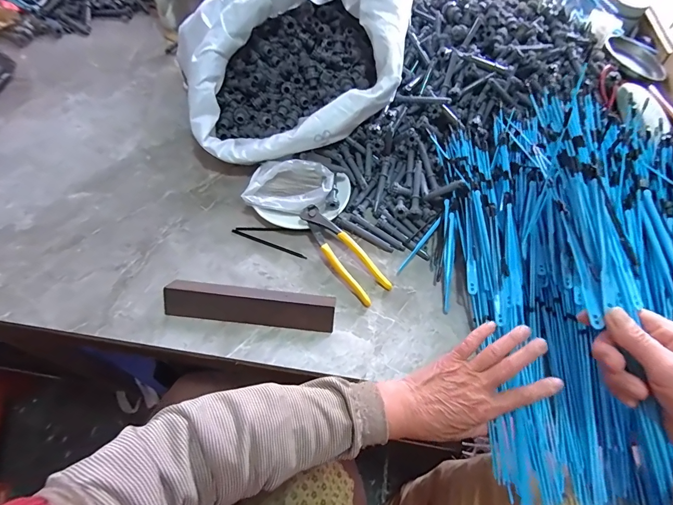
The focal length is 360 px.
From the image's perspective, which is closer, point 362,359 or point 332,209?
point 362,359

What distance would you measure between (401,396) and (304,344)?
13.6cm

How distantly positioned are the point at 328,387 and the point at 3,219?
542 millimetres

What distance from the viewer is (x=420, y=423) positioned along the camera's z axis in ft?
1.221

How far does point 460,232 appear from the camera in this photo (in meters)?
0.504

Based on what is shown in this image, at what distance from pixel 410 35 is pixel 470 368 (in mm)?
586

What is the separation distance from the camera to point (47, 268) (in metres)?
0.493

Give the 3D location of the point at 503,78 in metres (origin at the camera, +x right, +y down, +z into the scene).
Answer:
(0.295, -0.306, 0.624)

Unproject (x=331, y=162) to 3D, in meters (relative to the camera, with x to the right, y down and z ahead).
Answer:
(-0.008, -0.149, 0.593)

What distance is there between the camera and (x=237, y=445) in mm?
296

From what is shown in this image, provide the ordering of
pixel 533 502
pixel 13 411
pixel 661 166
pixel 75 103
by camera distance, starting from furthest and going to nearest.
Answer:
1. pixel 13 411
2. pixel 75 103
3. pixel 661 166
4. pixel 533 502

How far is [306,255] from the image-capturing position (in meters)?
0.521

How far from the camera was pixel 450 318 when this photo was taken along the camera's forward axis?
1.564ft

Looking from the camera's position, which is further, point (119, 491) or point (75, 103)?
point (75, 103)

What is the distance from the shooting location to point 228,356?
440 millimetres

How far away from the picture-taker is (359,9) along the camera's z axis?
0.580 metres

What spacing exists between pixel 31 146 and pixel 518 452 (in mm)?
874

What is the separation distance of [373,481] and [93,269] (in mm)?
975

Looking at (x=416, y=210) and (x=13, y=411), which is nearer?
(x=416, y=210)

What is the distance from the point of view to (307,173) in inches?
22.01

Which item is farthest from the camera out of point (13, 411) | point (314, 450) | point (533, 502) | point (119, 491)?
point (13, 411)

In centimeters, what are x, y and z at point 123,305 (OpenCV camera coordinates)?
(-27.7, 6.9, 46.9)

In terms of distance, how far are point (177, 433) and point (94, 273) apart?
12.13 inches
